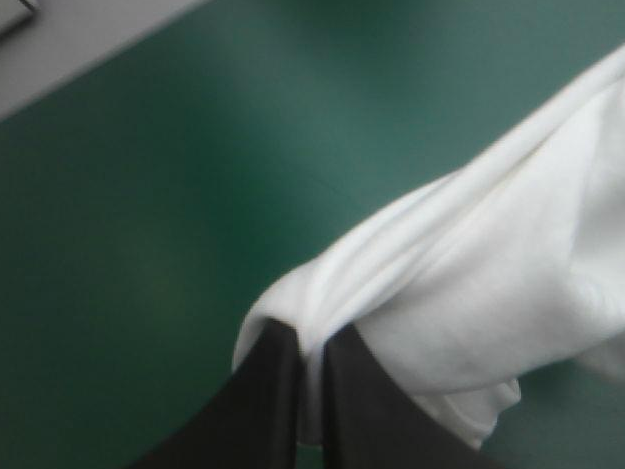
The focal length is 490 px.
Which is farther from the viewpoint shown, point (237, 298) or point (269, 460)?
point (237, 298)

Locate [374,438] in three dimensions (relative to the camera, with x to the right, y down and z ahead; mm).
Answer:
(8, 27, 68)

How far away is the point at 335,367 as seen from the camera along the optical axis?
0.089 metres

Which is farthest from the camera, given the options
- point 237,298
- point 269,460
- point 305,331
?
point 237,298

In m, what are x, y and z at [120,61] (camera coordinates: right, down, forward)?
(-0.239, -0.216, 0.610)

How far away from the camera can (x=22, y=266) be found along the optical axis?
0.537 metres

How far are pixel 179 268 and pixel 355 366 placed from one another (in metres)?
0.425

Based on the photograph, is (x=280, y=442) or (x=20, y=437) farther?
(x=20, y=437)

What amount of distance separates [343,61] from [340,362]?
48.1 centimetres

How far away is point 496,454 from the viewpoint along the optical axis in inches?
12.76

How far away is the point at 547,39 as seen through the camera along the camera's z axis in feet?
1.540

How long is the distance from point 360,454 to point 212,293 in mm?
421

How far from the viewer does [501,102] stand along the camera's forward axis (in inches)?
18.18

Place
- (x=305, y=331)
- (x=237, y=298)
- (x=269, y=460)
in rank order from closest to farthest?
1. (x=269, y=460)
2. (x=305, y=331)
3. (x=237, y=298)

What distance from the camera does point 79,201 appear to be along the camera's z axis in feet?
1.803

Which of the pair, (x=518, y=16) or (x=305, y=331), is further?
(x=518, y=16)

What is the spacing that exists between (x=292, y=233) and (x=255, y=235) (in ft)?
0.124

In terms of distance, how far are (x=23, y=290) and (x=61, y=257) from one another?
0.166 feet

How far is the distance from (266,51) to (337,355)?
20.44 inches

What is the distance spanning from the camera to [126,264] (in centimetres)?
50.6

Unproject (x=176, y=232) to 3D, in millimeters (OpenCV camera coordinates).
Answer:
(-139, -2, 505)

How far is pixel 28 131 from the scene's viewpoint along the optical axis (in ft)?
1.997

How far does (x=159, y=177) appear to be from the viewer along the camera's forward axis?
534 mm
